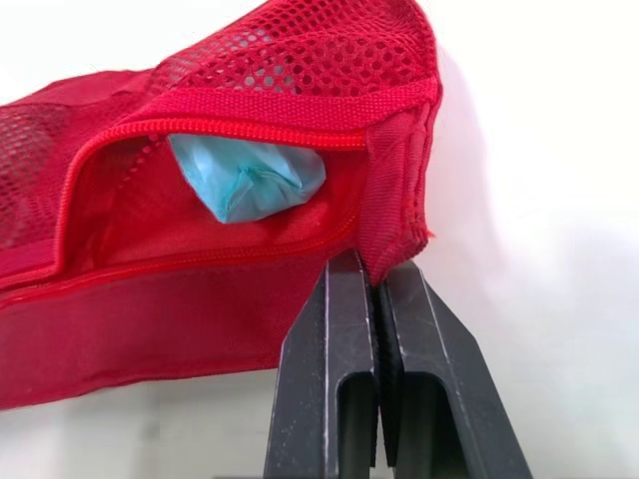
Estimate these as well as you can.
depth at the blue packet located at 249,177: 11.3 centimeters
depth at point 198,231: 12.4 centimeters
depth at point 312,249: 11.3 centimeters
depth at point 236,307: 11.3 centimeters
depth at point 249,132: 9.8 centimeters
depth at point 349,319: 6.5 centimeters
